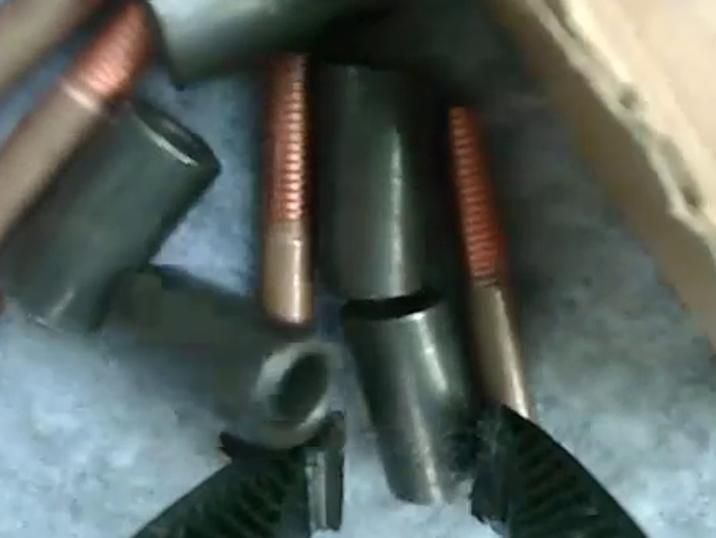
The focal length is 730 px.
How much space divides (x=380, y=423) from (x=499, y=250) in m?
0.03

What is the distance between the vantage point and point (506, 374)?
12.2cm

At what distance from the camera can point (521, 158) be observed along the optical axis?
0.12m

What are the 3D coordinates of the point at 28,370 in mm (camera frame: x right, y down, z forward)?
(-56, 17, 128)

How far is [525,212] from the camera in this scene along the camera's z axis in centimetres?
11.9

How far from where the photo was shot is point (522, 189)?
118 millimetres

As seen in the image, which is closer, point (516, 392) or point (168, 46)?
point (168, 46)

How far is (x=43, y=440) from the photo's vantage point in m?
0.13

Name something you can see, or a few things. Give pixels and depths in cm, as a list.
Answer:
- copper bolt (282,193): 11.2 cm

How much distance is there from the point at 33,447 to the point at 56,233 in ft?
0.15

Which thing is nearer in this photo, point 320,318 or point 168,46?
point 168,46

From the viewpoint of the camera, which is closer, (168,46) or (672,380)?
(168,46)

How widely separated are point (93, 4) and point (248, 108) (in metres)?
0.03

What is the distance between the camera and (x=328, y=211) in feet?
0.37

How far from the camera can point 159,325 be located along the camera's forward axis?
0.11 meters

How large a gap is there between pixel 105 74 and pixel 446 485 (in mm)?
81

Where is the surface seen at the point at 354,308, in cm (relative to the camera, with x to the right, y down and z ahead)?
(-0.1, 0.6, 11.8)

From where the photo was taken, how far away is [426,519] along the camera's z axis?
0.439 ft
